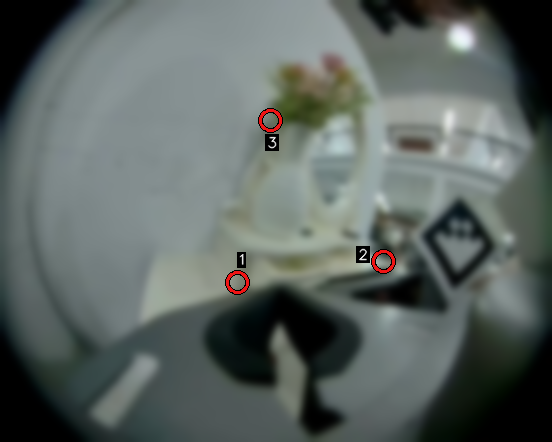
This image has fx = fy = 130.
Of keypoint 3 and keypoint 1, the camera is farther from keypoint 3.
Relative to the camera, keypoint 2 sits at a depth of 22.9 inches.
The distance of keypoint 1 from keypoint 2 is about 30.4 inches.
